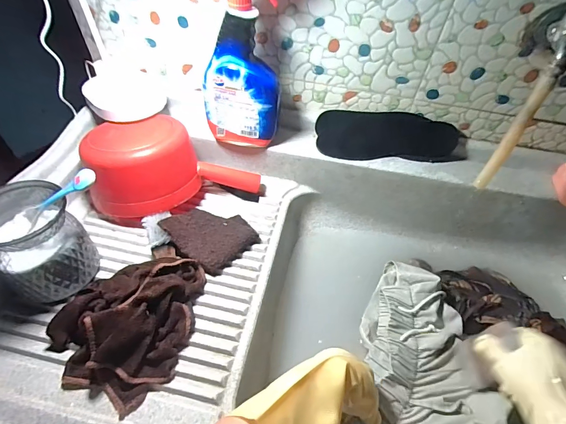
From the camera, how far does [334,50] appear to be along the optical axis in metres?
0.531

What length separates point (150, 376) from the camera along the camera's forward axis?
377 mm

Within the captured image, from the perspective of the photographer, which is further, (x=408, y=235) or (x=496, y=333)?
(x=408, y=235)

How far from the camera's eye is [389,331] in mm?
511

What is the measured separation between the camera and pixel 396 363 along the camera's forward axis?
47.2 centimetres

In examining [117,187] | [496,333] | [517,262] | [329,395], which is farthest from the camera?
[517,262]

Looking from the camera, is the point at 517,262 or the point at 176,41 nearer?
the point at 176,41

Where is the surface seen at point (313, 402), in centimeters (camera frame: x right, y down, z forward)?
(3.0, 18.4, 32.4)

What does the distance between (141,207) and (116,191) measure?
0.043m

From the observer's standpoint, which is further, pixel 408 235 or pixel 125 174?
pixel 408 235

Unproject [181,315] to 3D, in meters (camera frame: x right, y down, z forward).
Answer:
(-0.125, 0.128, 0.414)

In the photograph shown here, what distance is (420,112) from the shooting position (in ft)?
1.905

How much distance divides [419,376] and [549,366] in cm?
16.2

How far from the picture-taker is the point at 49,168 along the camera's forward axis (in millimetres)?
514

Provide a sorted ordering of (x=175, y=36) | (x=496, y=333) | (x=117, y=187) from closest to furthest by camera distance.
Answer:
(x=496, y=333), (x=117, y=187), (x=175, y=36)

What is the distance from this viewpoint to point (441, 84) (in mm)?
539

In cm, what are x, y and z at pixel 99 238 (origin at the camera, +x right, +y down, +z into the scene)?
(-28.5, 4.0, 52.1)

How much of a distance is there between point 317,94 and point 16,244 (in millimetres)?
489

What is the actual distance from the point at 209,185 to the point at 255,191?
0.288 feet

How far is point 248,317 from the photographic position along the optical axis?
1.477 ft

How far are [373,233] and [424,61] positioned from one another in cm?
32.2

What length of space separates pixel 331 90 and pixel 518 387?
19.46 inches

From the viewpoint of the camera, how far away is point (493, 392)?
1.506 ft
